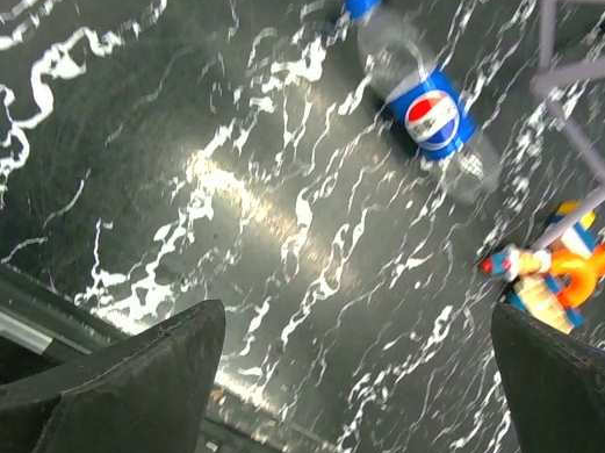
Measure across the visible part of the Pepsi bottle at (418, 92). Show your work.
True span ≈ 5.9 cm
Edges: (391, 110), (445, 76)
Span in pixels = √((445 − 391)² + (110 − 76)²) = 64 px
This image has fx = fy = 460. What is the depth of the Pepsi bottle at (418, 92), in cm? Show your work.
Distance = focal length × true span / span in pixels = 460 × 5.9 / 64 = 42.4 cm
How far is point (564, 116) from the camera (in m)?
0.585
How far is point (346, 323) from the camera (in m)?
0.474
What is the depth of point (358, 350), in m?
0.484
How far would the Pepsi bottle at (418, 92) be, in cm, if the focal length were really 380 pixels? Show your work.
Distance = focal length × true span / span in pixels = 380 × 5.9 / 64 = 35.0 cm
